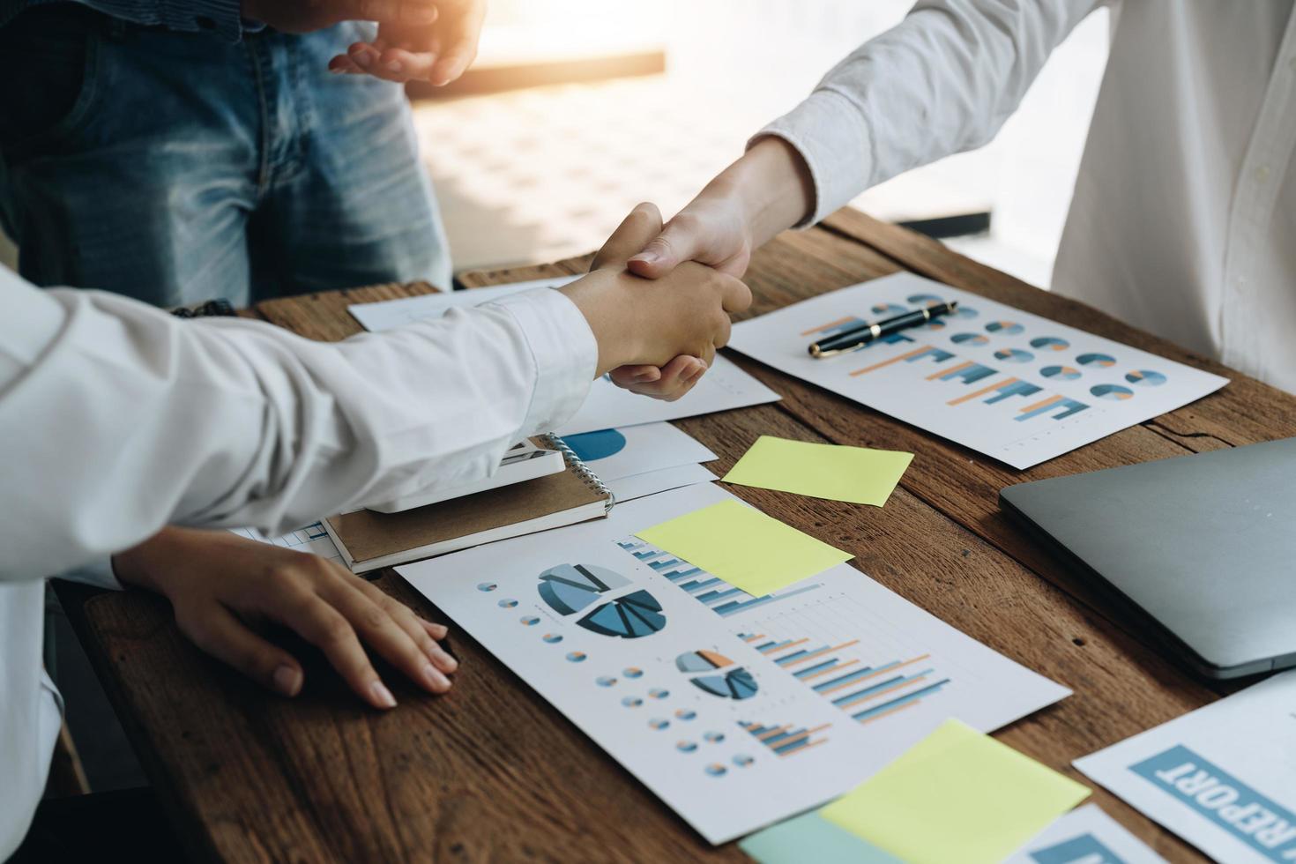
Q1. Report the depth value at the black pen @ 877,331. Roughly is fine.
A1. 127 cm

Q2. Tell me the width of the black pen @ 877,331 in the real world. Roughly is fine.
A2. 1 cm

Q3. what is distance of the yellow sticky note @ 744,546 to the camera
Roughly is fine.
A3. 100 cm

